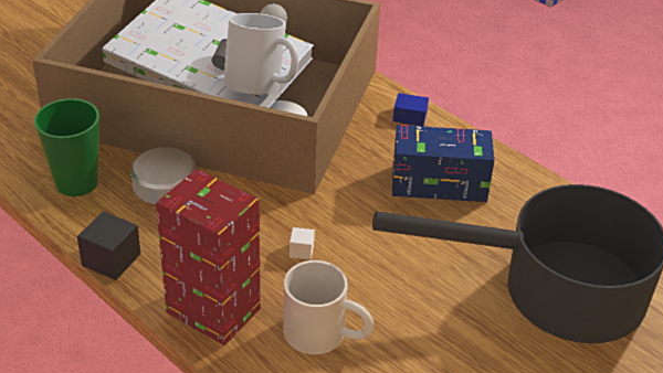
Euclidean distance the spot at pixel (326, 279) to the can at pixel (159, 172): 0.3 m
the spot at pixel (244, 50) minus the mug at pixel (319, 320) depth: 0.2 m
depth to the pot at pixel (574, 248): 1.3 m
farther from camera (the spot at pixel (318, 66) vs the block at pixel (302, 243)): the spot at pixel (318, 66)
